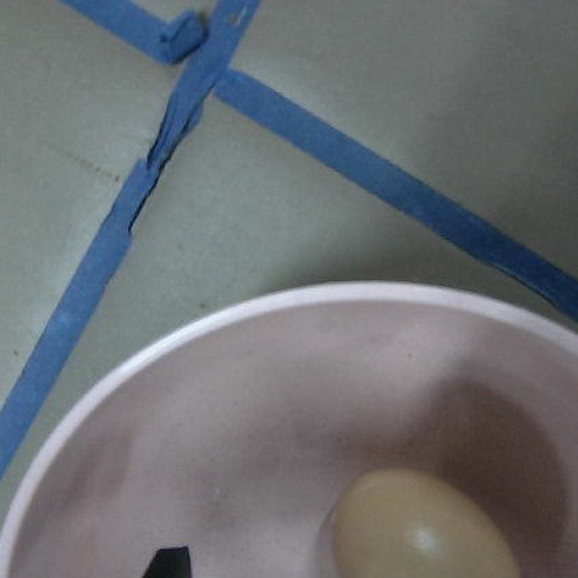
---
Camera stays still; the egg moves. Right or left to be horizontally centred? left
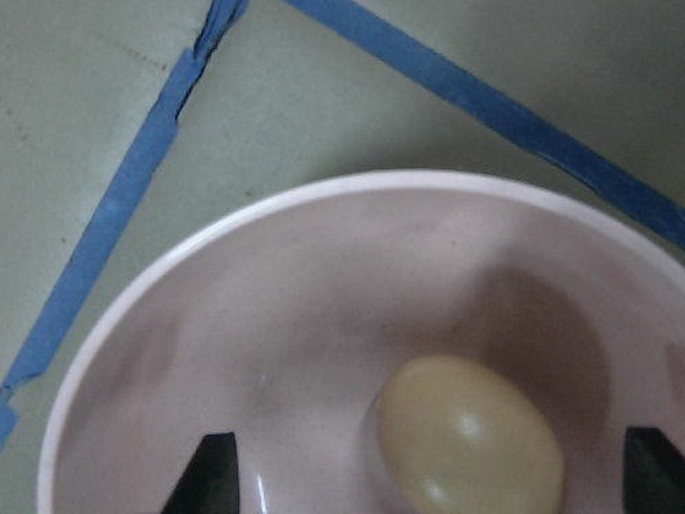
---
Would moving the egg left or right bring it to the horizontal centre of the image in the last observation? left
